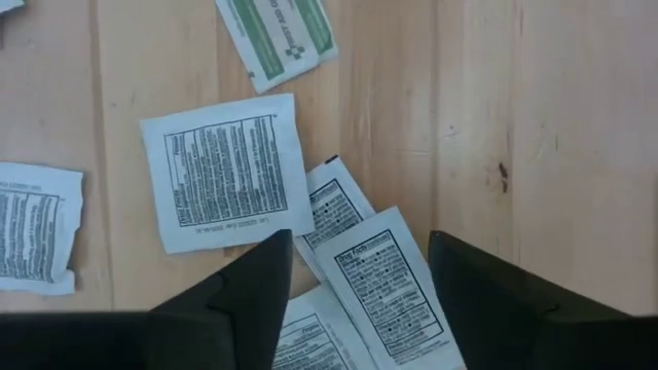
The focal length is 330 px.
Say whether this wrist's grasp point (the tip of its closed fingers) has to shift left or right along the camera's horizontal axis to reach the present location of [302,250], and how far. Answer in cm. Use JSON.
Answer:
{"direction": "left", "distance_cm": 2.0}

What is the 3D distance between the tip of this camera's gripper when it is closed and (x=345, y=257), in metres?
0.010

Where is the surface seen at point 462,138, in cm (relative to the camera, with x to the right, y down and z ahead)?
(4.6, -1.7, 11.5)

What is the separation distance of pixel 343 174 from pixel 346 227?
19mm

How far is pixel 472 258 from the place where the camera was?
8.4 centimetres

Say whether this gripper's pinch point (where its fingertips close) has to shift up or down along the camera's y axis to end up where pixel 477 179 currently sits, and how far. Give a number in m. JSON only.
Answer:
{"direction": "up", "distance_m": 0.021}

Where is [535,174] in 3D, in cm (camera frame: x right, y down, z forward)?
(7.1, -0.4, 11.5)

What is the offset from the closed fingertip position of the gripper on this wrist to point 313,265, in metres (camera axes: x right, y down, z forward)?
(-0.016, 0.010, 0.010)

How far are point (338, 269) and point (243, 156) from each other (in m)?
0.051

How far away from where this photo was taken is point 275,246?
3.62 inches

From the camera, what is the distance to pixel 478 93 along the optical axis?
11.4 cm

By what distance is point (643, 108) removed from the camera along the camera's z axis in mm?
112

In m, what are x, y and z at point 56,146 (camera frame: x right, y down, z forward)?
(-0.099, -0.014, 0.120)

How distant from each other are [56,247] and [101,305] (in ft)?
0.089

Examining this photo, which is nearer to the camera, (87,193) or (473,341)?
(473,341)

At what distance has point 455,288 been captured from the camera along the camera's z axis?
8.7 cm

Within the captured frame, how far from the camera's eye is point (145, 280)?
12.2cm

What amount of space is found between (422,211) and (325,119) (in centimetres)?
4.6

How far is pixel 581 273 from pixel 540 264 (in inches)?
0.58

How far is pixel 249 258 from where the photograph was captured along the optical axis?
0.273ft

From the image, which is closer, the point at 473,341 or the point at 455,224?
the point at 473,341

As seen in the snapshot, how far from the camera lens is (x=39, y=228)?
122mm

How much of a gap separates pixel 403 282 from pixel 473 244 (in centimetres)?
2.8

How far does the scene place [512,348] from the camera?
0.066 m

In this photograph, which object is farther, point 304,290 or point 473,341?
point 304,290
